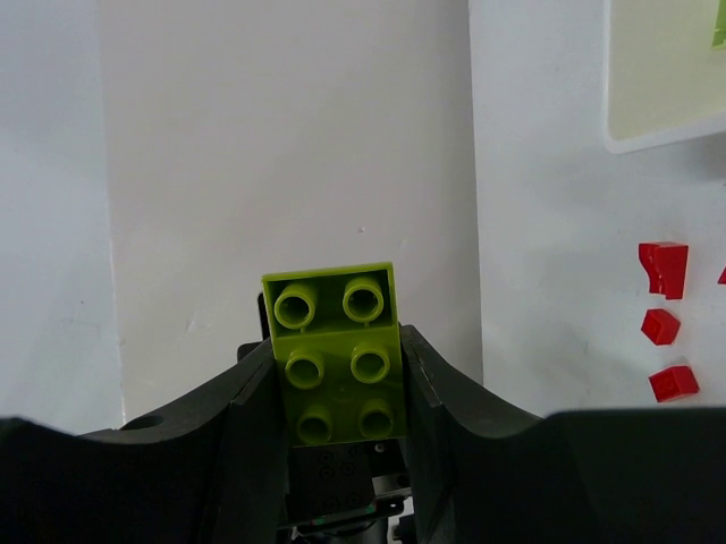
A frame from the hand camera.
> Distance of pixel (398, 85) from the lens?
691 millimetres
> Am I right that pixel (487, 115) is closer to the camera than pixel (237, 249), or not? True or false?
true
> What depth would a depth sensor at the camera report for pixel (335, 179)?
692 millimetres
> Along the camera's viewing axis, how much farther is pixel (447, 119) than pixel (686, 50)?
492 millimetres
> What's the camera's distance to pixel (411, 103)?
694 millimetres
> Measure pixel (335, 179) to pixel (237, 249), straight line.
184 millimetres
